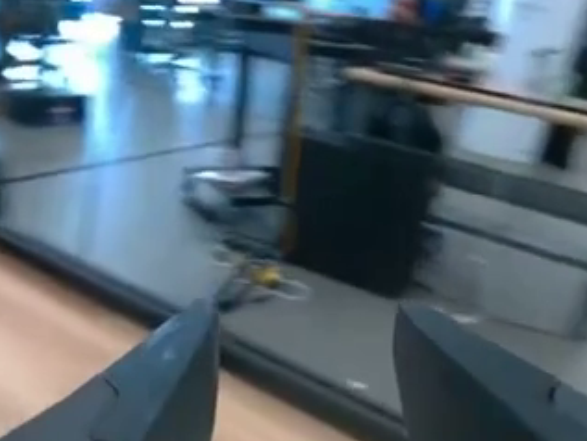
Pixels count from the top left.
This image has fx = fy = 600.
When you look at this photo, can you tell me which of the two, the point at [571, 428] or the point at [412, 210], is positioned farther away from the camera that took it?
point at [412, 210]
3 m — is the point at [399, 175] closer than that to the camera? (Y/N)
Y.
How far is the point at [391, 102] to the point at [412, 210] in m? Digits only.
0.61
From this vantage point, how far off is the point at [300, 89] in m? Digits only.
2.62
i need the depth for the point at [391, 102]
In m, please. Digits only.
2.74
